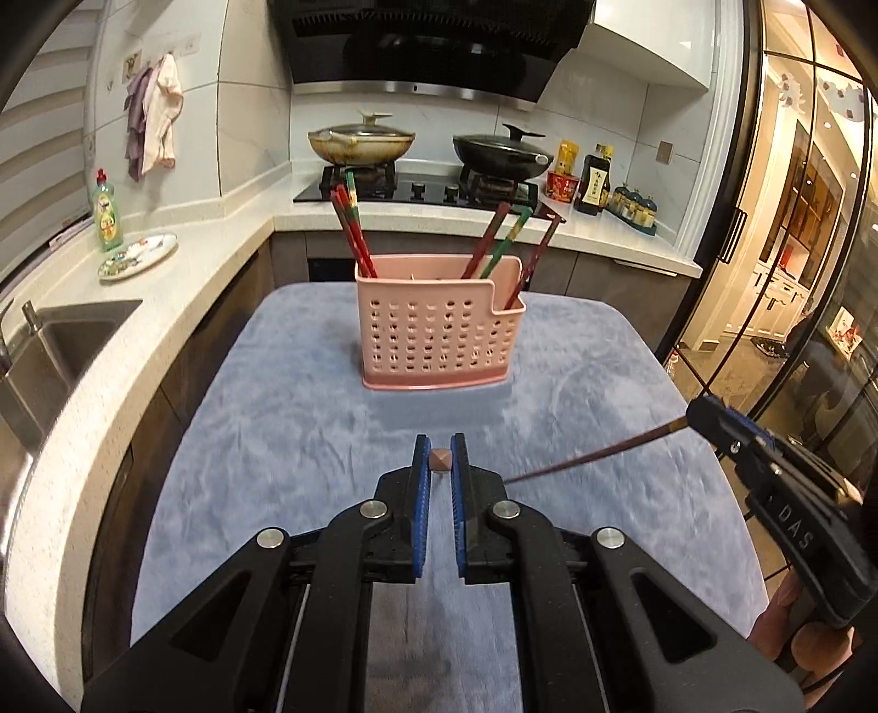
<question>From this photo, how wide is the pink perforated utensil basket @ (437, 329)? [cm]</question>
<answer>18.0 cm</answer>
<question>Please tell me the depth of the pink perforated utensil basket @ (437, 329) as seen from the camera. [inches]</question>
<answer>14.0 in</answer>
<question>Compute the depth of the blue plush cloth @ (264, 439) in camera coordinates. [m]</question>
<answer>0.322 m</answer>
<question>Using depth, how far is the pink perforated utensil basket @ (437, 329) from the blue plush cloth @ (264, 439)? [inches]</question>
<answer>8.8 in</answer>
